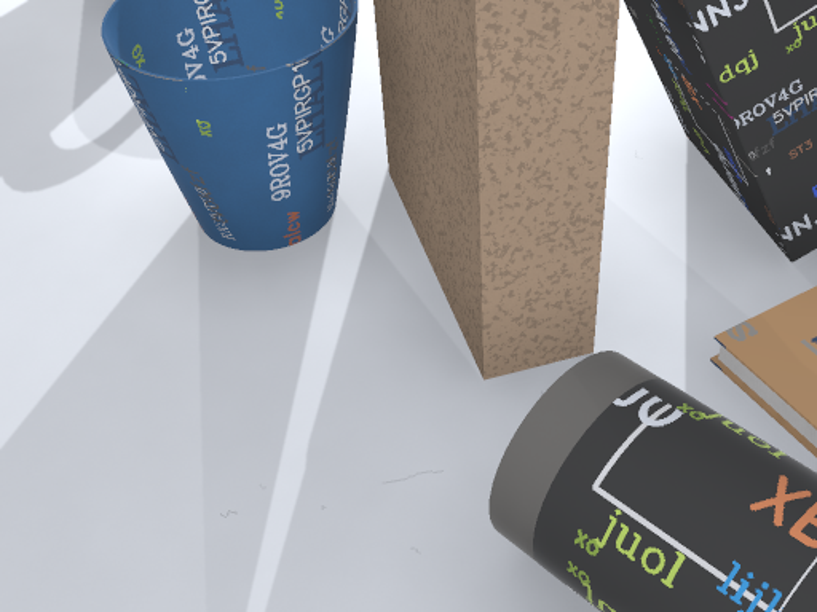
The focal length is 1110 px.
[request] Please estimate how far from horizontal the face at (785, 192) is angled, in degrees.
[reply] roughly 90 degrees
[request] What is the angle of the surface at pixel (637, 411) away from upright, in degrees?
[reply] roughly 87 degrees
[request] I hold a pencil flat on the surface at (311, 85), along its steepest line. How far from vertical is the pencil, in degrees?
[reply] roughly 10 degrees
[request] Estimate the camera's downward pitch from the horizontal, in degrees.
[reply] roughly 43 degrees
